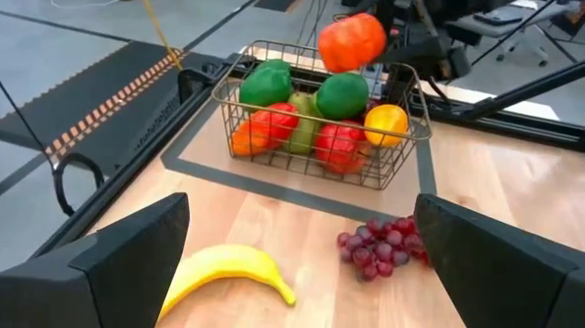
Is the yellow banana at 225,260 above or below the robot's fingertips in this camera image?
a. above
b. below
b. below
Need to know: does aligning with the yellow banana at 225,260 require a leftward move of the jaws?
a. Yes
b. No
a. Yes
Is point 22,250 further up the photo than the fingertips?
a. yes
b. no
b. no
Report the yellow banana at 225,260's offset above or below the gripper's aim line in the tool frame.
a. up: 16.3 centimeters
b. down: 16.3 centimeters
b. down: 16.3 centimeters
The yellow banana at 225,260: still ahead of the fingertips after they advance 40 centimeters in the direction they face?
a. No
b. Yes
a. No
